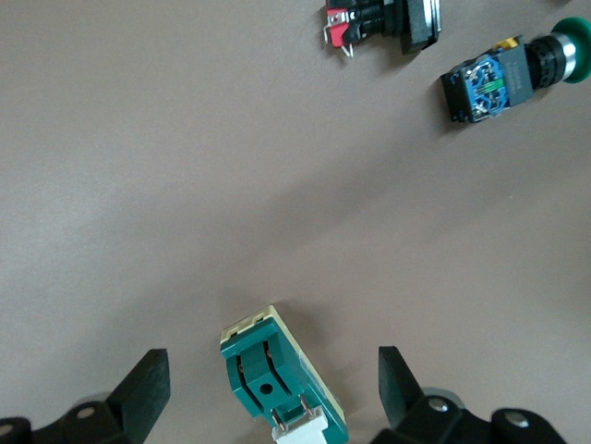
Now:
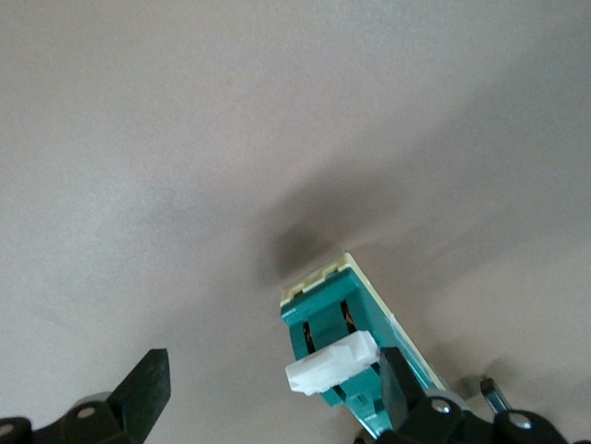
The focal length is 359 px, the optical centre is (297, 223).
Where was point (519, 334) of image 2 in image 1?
hidden
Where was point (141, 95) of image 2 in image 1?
[127, 187]
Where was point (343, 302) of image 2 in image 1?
[266, 341]
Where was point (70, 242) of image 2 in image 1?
[51, 289]
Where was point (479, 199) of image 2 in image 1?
[361, 272]
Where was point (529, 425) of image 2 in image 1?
on the gripper
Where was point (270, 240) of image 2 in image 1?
[215, 294]
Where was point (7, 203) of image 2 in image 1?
[0, 257]
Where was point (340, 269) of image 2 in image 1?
[265, 318]
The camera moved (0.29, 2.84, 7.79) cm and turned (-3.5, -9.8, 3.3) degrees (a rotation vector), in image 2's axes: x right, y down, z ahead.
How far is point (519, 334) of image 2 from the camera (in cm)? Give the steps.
Match in image 1: hidden, so can't triangulate
Estimated depth ≈ 20.1 cm
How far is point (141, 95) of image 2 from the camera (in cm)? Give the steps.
Match in image 1: (127, 187)
Lens distortion: small
With the camera's turn undone = (127, 187) rotated by (3.5, 9.8, -3.3) degrees = (194, 175)
Parallax in y = 175 - 95 = 80 px
Pixels from centre = 175 - 223 = -48 px
Depth = (focal length × move down - pixels from centre × move ahead) / parallax = (359 × 2.84 - (-48) × 7.79) / 80 = (1019.56 - (-373.92)) / 80 = 1393.48 / 80 = 17.4 cm
